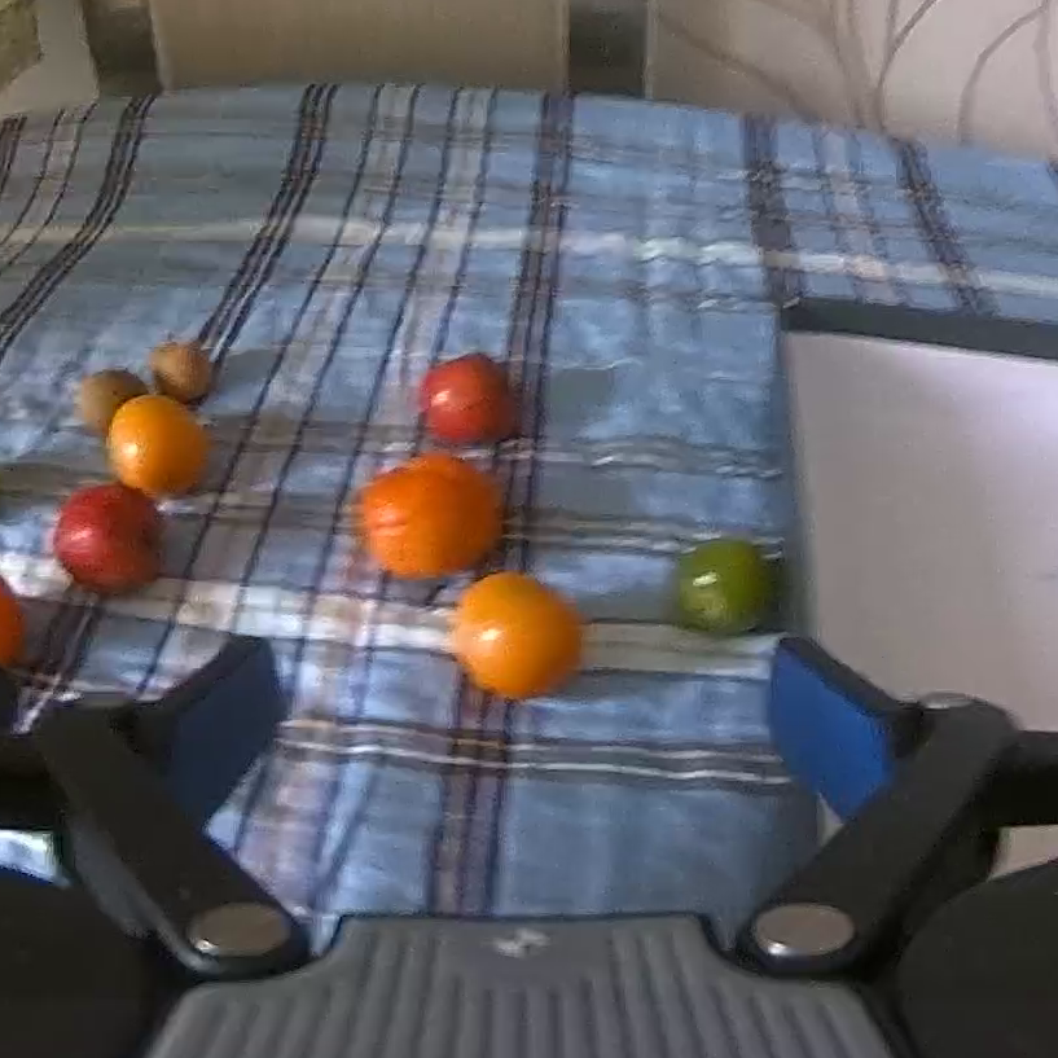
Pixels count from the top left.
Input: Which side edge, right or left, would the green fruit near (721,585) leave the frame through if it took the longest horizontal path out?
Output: left
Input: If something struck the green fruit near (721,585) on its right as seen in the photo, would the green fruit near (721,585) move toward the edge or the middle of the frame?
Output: the middle
